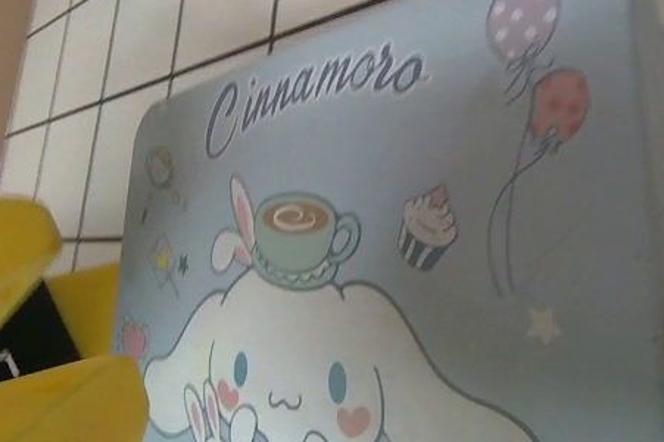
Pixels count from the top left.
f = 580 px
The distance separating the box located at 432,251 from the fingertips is 1.1 in.
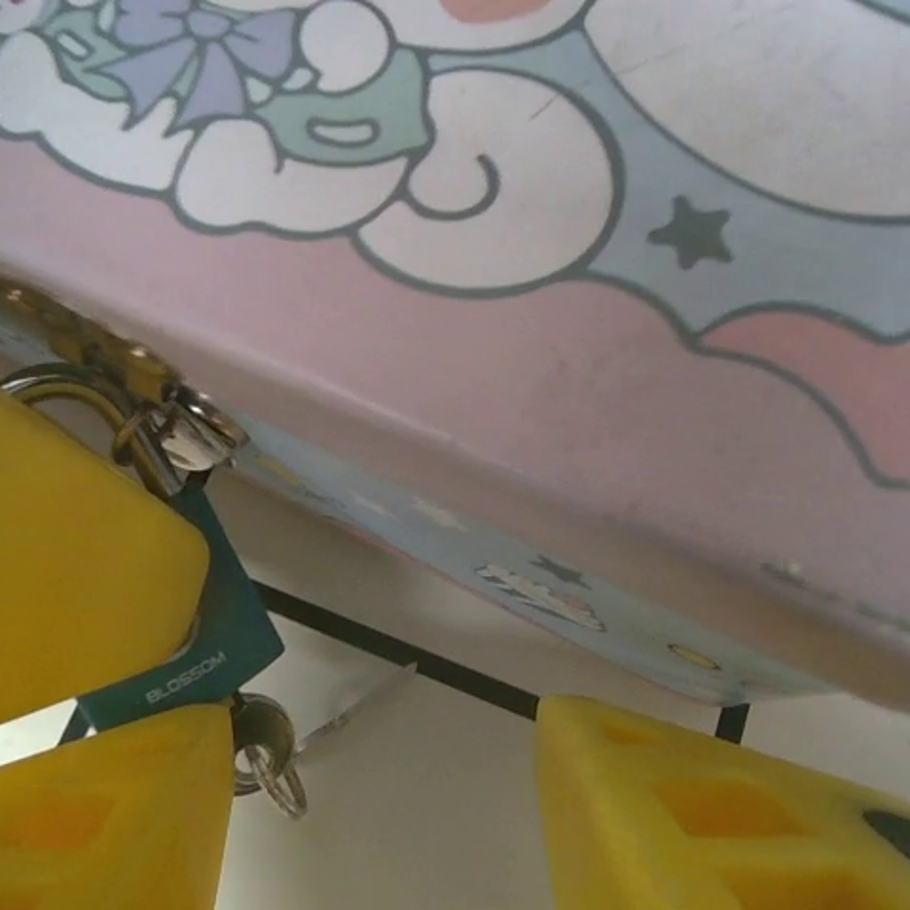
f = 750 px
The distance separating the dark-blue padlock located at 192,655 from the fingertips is 1.0 in.
